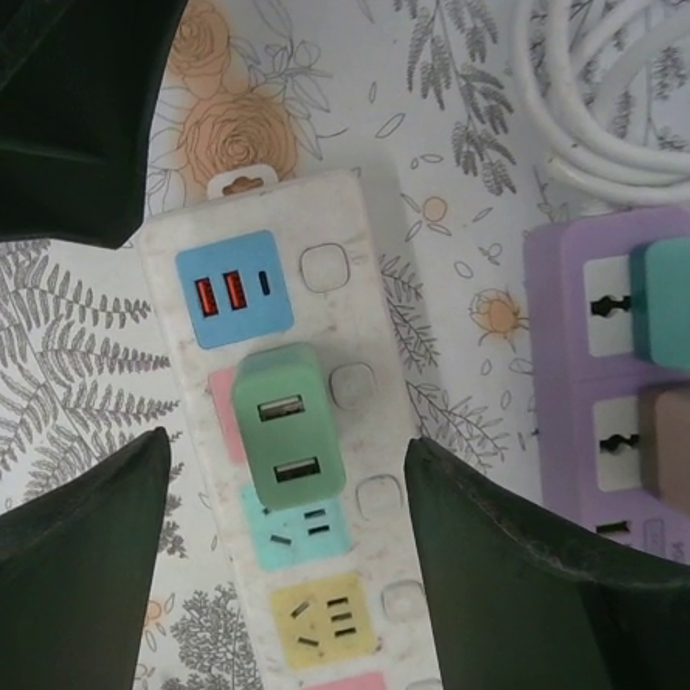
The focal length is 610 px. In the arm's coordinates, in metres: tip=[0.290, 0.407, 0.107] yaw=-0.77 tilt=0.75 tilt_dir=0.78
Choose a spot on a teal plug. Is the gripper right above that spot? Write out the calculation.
Teal plug: pixel (281, 403)
Where the gripper would land: (285, 431)
Gap right in the image ≈ -0.001 m
Gap up in the image ≈ 0.009 m
Image right, in the arm's axes = (cos(yaw), sin(yaw)) = (cos(-0.77), sin(-0.77)) = (0.718, -0.696)
Image up, in the arm's axes = (-sin(yaw), cos(yaw)) = (0.696, 0.718)
Move = gap right * image right + gap up * image up = -0.001 * (0.718, -0.696) + 0.009 * (0.696, 0.718) = (0.006, 0.007) m
New position = tip + move = (0.290, 0.407) + (0.006, 0.007) = (0.296, 0.414) m
Distance to move = sqrt(0.006^2 + 0.007^2) = 0.009 m
Lined up (within 0.02 m)? 0.009 < 0.02, so yes
